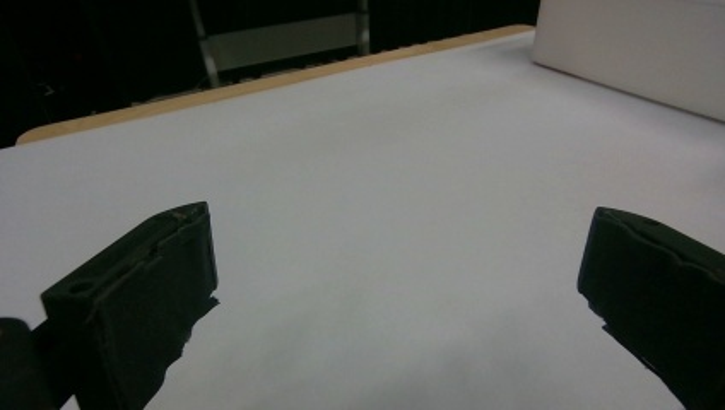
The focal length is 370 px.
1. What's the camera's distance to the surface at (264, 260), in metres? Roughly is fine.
around 0.22m
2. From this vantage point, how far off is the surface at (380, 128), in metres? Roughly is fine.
around 0.34m
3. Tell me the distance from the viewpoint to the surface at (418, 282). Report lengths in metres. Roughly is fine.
around 0.20m
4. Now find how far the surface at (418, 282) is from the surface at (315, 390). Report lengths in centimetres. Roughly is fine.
around 8cm
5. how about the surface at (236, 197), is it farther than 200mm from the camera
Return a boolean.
true
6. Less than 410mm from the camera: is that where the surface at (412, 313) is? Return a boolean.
true
